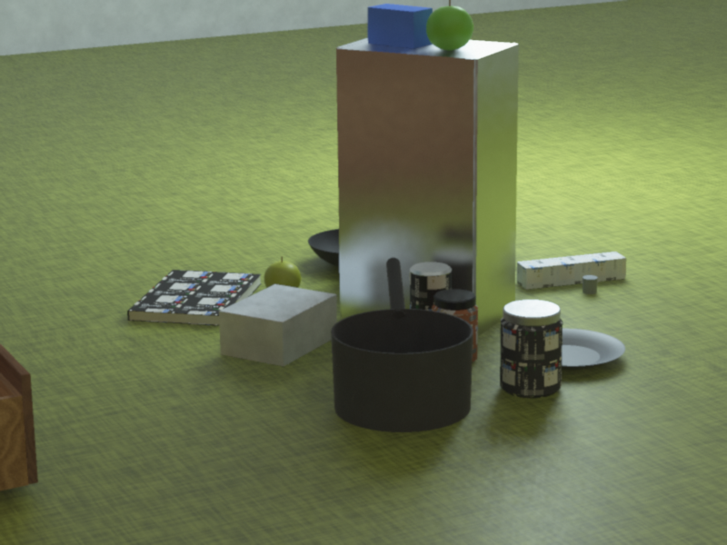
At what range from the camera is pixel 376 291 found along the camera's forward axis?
9.279ft

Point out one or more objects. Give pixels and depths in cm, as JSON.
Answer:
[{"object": "box", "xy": [277, 324], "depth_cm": 263.2}, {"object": "cap", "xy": [590, 284], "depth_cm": 297.5}]

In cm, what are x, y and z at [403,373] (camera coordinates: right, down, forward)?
(5.4, 13.7, 236.0)

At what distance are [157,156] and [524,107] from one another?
3.425ft

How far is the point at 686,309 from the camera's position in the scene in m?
2.896

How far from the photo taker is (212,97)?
472.9 cm

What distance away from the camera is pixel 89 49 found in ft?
18.133

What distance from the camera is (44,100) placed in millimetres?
4719

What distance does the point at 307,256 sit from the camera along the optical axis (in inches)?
126.98

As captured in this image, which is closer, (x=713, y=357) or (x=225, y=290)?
(x=713, y=357)

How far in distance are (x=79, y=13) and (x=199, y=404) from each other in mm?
3253

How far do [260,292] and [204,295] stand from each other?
0.201 m

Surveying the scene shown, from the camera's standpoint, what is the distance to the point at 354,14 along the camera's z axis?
5966 millimetres

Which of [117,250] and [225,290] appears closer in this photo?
[225,290]

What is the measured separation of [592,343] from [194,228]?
3.331 feet

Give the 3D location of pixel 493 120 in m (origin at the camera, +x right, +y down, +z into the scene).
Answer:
(0.204, -0.238, 2.721)

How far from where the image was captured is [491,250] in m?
2.776

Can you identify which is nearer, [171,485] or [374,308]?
[171,485]
